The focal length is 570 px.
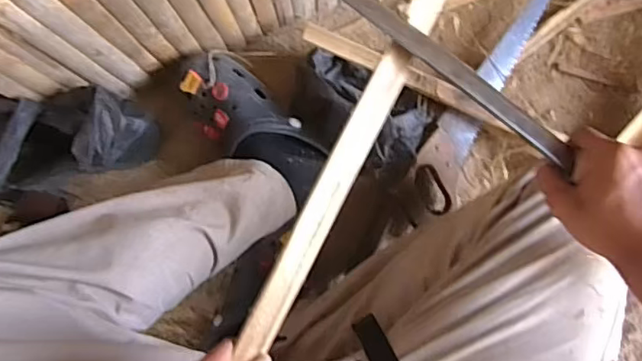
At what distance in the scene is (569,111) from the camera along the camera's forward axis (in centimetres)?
79.5

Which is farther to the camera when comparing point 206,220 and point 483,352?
point 206,220

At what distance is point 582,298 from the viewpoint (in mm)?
529

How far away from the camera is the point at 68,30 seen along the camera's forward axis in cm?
59.1

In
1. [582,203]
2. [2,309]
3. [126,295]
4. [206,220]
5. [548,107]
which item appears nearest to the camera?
[582,203]

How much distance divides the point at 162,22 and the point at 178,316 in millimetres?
384

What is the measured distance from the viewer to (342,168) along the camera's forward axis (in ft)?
1.418

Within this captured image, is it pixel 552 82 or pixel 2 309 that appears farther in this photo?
pixel 552 82

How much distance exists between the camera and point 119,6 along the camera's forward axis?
58.6 centimetres

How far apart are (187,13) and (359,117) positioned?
314 millimetres

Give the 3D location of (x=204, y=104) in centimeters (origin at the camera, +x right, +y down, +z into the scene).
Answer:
(-14.5, -9.5, 72.0)

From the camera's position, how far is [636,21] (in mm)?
809

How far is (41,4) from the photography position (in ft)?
1.728

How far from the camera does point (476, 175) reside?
2.611 ft

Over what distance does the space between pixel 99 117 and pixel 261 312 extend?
0.356 metres

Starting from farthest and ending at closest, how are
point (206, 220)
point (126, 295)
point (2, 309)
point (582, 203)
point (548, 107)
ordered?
point (548, 107)
point (206, 220)
point (126, 295)
point (2, 309)
point (582, 203)

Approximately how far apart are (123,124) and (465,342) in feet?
1.488

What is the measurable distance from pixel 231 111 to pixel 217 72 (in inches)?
2.11

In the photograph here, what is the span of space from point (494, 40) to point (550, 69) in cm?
9.0

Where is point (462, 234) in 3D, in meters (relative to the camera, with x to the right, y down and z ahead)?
(0.152, 0.058, 0.607)

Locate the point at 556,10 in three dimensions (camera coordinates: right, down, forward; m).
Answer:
(0.340, -0.246, 0.805)

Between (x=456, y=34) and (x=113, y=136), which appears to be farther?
(x=456, y=34)

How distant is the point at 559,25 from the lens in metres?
0.806
